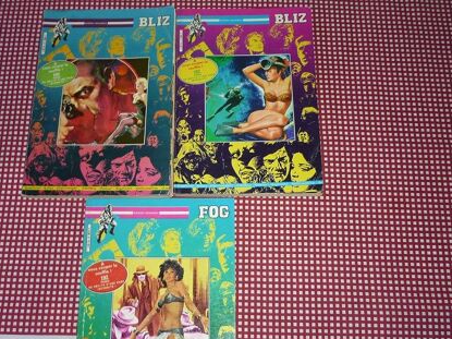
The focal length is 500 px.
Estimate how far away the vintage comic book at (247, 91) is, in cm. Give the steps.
Opposite edges: (247, 9), (247, 193)
True size ≈ 16.7 cm
Apparent size = 193 - 9 = 184 px
Depth = focal length × true size / apparent size = 500 × 16.7 / 184 = 45.4 cm
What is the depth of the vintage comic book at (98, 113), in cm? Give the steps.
Opposite edges: (98, 10), (98, 195)
True size ≈ 16.9 cm
Apparent size = 195 - 10 = 185 px
Depth = focal length × true size / apparent size = 500 × 16.9 / 185 = 45.7 cm
